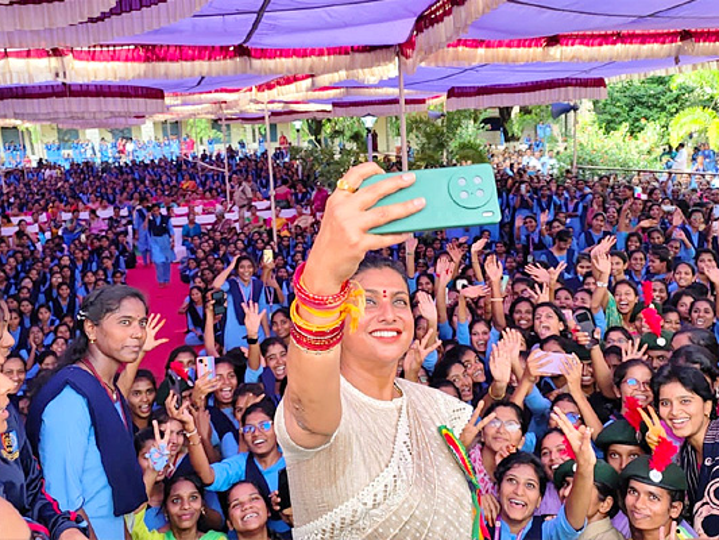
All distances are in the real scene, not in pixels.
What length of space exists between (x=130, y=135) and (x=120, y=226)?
97.5 feet

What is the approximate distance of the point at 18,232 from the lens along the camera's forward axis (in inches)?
352

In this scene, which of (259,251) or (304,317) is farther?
(259,251)

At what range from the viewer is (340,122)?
967 inches

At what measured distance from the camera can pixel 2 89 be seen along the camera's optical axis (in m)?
6.92

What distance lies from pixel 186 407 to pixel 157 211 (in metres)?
7.55

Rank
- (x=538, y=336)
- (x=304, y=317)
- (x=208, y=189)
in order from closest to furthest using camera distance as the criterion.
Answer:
(x=304, y=317), (x=538, y=336), (x=208, y=189)

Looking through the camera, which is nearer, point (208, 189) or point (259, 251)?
point (259, 251)

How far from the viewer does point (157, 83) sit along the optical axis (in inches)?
272

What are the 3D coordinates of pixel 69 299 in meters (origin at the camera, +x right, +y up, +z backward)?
(-2.55, -0.26, -6.44)

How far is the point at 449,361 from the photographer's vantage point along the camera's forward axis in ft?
12.0

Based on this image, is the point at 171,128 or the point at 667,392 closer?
the point at 667,392

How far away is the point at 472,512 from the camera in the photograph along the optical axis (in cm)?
135

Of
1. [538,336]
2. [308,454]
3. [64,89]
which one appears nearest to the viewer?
[308,454]

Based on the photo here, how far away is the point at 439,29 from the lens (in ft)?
12.9

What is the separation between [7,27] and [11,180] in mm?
21146

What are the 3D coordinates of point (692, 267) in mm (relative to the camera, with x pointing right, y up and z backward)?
(2307, 14, -5235)

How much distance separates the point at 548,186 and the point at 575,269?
3.57 meters

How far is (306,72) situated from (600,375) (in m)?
3.12

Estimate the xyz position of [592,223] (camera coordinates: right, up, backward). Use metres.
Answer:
(2.28, 0.46, -7.35)

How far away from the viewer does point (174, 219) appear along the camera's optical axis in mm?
11827

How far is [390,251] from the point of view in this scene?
8480 millimetres

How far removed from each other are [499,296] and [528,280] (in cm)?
61
